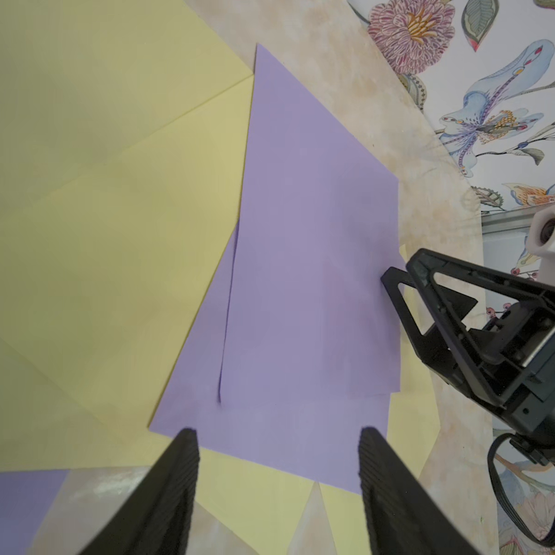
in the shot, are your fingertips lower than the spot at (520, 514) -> no
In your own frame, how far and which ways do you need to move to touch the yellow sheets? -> left 7.9 cm; up 5.4 cm; forward 4.4 cm
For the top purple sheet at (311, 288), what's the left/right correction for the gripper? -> right 2.0 cm
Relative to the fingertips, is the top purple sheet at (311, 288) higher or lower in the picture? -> higher
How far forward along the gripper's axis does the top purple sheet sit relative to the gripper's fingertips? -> 11.8 cm
